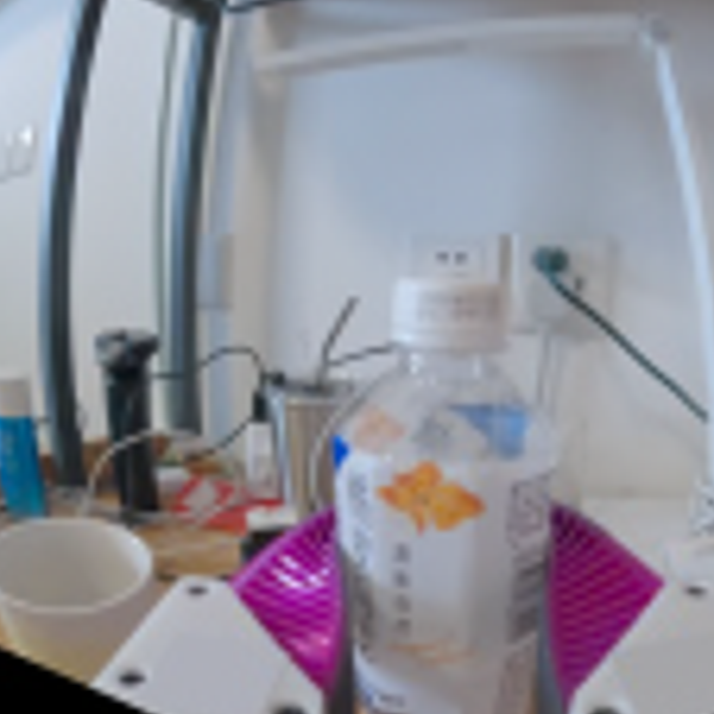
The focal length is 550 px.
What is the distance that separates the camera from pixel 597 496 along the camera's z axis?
436 mm

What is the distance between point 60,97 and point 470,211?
38.1 centimetres

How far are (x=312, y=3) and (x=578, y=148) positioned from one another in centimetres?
32.9

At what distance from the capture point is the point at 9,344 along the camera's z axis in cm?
87.2

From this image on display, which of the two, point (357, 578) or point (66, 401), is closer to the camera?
point (357, 578)

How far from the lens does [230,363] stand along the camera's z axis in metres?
0.591

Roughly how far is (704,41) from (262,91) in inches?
17.58

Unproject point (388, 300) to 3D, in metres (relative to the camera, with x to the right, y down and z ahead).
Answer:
(0.028, -0.051, 0.501)

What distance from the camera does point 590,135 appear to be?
1.302 ft

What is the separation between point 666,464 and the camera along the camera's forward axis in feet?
1.330

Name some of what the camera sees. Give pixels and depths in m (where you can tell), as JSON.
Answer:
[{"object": "white cup", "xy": [66, 584], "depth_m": 0.243}, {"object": "clear plastic water bottle", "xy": [445, 527]}]

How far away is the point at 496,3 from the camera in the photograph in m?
0.414

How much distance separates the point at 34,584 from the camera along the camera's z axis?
226mm

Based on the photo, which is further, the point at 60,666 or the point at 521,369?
the point at 521,369

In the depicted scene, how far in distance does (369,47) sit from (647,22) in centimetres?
20.3

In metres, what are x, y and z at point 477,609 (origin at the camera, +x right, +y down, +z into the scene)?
(0.023, 0.053, 0.104)

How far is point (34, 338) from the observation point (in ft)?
2.695

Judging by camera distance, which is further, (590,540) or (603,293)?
(603,293)
